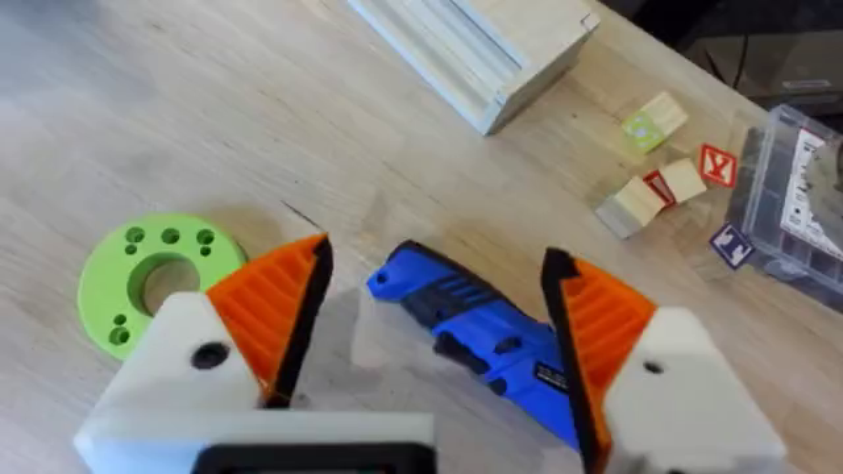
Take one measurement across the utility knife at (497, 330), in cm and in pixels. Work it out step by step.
Real size ~ 4.7 cm
Edge pixels: (470, 369), (515, 305)
Apparent size = sqrt((515 - 470)**2 + (369 - 305)**2) = 78 px
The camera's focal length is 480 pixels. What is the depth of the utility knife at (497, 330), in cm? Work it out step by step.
Distance = focal length * real size / apparent size = 480 * 4.7 / 78 = 28.9 cm
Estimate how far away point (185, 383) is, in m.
0.14
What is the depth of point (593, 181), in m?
0.38
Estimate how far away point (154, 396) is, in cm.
13.5
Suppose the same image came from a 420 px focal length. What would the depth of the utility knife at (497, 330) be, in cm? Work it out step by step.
Distance = focal length * real size / apparent size = 420 * 4.7 / 78 = 25.3 cm
